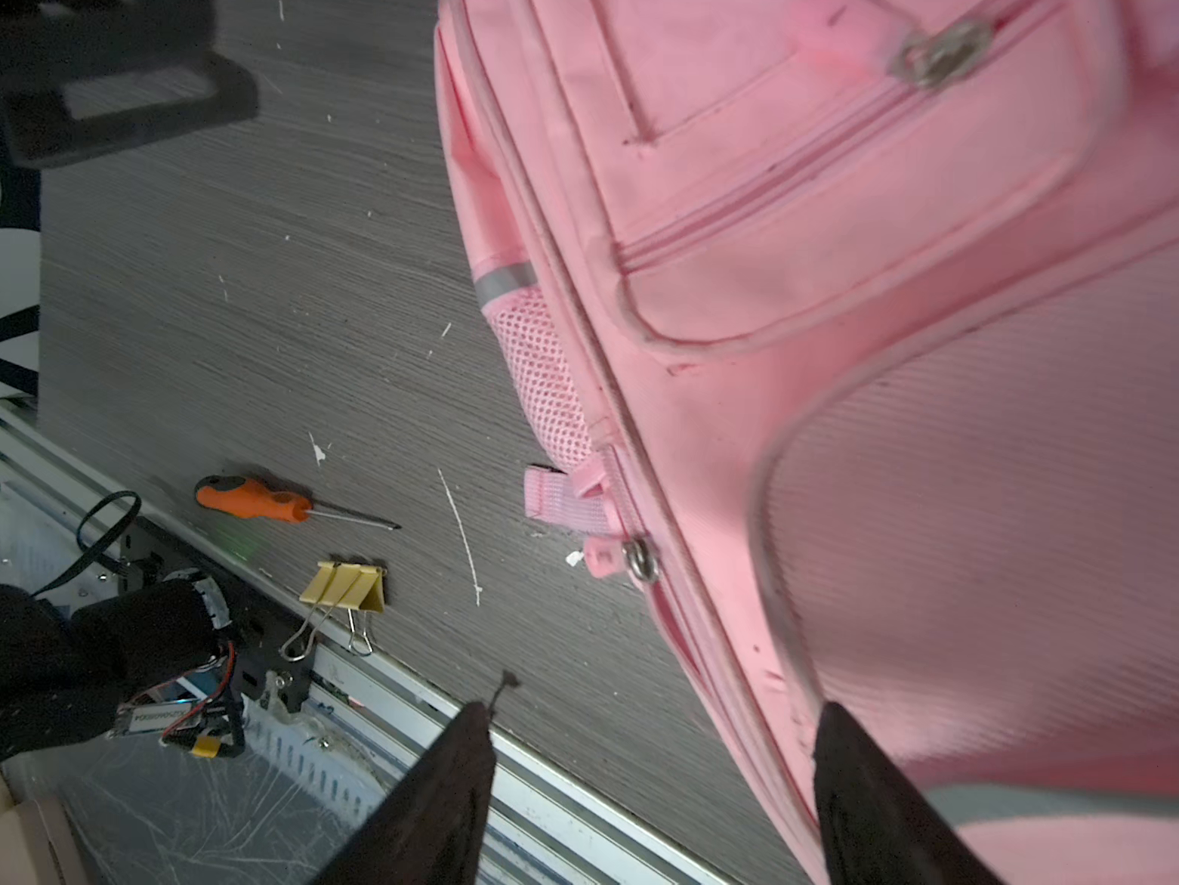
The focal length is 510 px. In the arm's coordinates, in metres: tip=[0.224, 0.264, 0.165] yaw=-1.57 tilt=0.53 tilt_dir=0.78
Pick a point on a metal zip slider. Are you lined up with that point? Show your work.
Metal zip slider: at (941, 58)
Spot straight below the gripper: (779, 516)
Offset right in the image ≈ 0.047 m
Offset up in the image ≈ 0.121 m
Image right, in the arm's axes = (cos(yaw), sin(yaw)) = (cos(-1.57), sin(-1.57)) = (0.001, -1.000)
Image up, in the arm's axes = (-sin(yaw), cos(yaw)) = (1.000, 0.001)
Move = offset right × image right + offset up × image up = 0.047 × (0.001, -1.000) + 0.121 × (1.000, 0.001) = (0.121, -0.047) m
Goal = tip + move = (0.224, 0.264) + (0.121, -0.047) = (0.345, 0.217) m
Distance to move = √(0.121² + (-0.047)²) = 0.130 m
Lined up (within 0.02 m)? 0.130 ≥ 0.02, so no
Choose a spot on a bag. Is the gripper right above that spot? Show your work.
Bag: at (941, 272)
Spot straight below the gripper: (779, 516)
Offset right in the image ≈ 0.047 m
Offset up in the image ≈ 0.078 m
Image right, in the arm's axes = (cos(yaw), sin(yaw)) = (cos(-1.57), sin(-1.57)) = (0.001, -1.000)
Image up, in the arm's axes = (-sin(yaw), cos(yaw)) = (1.000, 0.001)
Move = offset right × image right + offset up × image up = 0.047 × (0.001, -1.000) + 0.078 × (1.000, 0.001) = (0.078, -0.047) m
Goal = tip + move = (0.224, 0.264) + (0.078, -0.047) = (0.302, 0.217) m
Distance to move = √(0.078² + (-0.047)²) = 0.091 m
Lined up (within 0.02 m)? 0.091 ≥ 0.02, so no
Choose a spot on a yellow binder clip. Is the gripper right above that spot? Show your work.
Yellow binder clip: at (347, 587)
Spot straight below the gripper: (779, 516)
Offset right in the image ≈ -0.260 m
Offset up in the image ≈ -0.061 m
Image right, in the arm's axes = (cos(yaw), sin(yaw)) = (cos(-1.57), sin(-1.57)) = (0.001, -1.000)
Image up, in the arm's axes = (-sin(yaw), cos(yaw)) = (1.000, 0.001)
Move = offset right × image right + offset up × image up = -0.260 × (0.001, -1.000) + (-0.061) × (1.000, 0.001) = (-0.061, 0.260) m
Goal = tip + move = (0.224, 0.264) + (-0.061, 0.260) = (0.163, 0.524) m
Distance to move = √((-0.061)² + 0.260²) = 0.267 m
Lined up (within 0.02 m)? 0.267 ≥ 0.02, so no
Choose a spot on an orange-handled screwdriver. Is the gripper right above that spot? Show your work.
Orange-handled screwdriver: at (236, 496)
Spot straight below the gripper: (779, 516)
Offset right in the image ≈ -0.342 m
Offset up in the image ≈ -0.010 m, ignoring height (the point only appears above the landing spot because of the viewpoint)
Image right, in the arm's axes = (cos(yaw), sin(yaw)) = (cos(-1.57), sin(-1.57)) = (0.001, -1.000)
Image up, in the arm's axes = (-sin(yaw), cos(yaw)) = (1.000, 0.001)
Move = offset right × image right + offset up × image up = -0.342 × (0.001, -1.000) + (-0.010) × (1.000, 0.001) = (-0.010, 0.342) m
Goal = tip + move = (0.224, 0.264) + (-0.010, 0.342) = (0.214, 0.606) m
Distance to move = √((-0.010)² + 0.342²) = 0.342 m
Lined up (within 0.02 m)? 0.342 ≥ 0.02, so no
